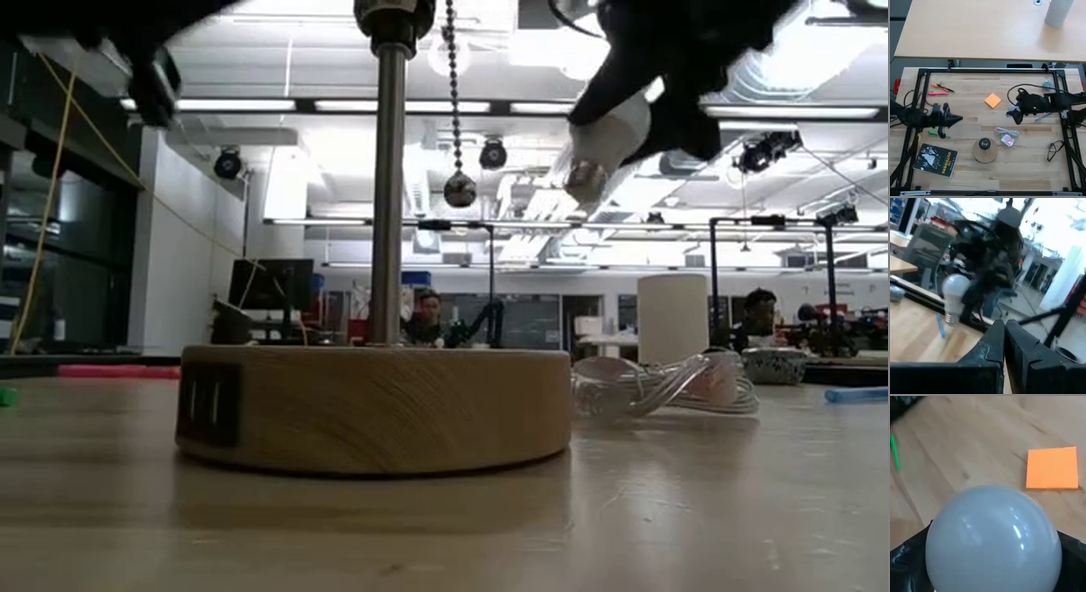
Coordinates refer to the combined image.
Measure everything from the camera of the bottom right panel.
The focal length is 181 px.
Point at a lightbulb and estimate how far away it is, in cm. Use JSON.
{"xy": [993, 542], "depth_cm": 6.5}
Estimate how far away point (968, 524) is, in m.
0.068
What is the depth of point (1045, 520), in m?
0.073
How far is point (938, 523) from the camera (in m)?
0.075
